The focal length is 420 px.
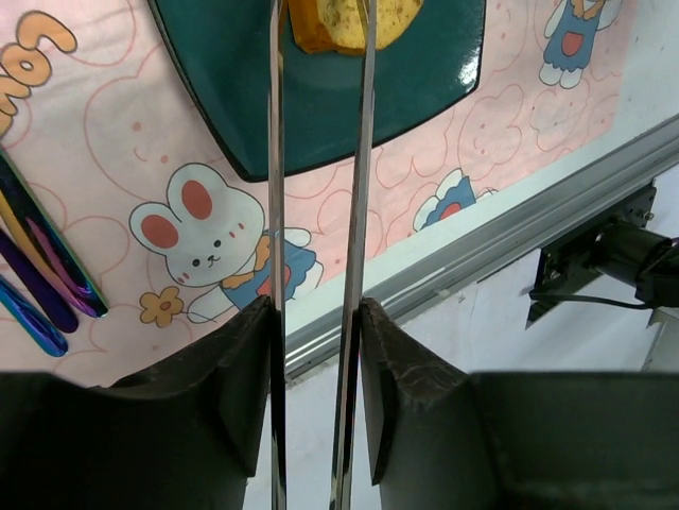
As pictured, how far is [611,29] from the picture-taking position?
344 millimetres

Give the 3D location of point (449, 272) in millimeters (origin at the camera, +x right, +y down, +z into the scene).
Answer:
(106, 12, 376)

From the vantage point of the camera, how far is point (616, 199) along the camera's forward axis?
0.473 m

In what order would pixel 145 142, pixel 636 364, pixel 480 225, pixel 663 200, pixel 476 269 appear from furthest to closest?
pixel 636 364 → pixel 663 200 → pixel 476 269 → pixel 480 225 → pixel 145 142

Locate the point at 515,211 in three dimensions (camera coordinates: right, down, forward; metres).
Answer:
(0.173, -0.044, 0.390)

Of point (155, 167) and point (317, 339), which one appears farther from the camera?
point (317, 339)

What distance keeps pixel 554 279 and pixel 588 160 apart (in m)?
0.134

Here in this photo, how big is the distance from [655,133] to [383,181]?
14.96 inches

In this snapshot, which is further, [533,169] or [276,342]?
[533,169]

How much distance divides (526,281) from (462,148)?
0.673ft

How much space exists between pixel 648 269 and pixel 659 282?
0.018m

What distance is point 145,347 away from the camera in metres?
0.253

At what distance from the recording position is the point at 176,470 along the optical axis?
6.3 cm

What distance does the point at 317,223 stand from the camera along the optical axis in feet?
0.909

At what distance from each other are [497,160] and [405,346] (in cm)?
29.2

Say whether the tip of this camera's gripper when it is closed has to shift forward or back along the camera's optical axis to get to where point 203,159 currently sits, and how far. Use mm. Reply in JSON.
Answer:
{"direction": "forward", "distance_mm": 69}

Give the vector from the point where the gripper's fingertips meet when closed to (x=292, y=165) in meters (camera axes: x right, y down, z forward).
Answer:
(-0.016, -0.067, 0.073)

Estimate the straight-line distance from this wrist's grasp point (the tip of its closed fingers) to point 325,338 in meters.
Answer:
0.190

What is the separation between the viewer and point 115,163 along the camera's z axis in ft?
0.649

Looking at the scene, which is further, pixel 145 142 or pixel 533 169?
pixel 533 169

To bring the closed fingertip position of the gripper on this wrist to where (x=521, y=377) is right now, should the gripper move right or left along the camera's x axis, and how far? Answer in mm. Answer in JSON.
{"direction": "right", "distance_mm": 21}

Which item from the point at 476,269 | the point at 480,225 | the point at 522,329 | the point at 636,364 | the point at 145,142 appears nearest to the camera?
the point at 145,142

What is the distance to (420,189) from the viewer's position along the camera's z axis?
1.024 feet

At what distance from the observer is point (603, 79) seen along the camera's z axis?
0.369 m

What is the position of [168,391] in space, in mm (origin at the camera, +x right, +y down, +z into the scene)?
(-25, 21, 65)

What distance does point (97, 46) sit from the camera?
0.174 meters

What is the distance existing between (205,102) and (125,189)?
0.061 m
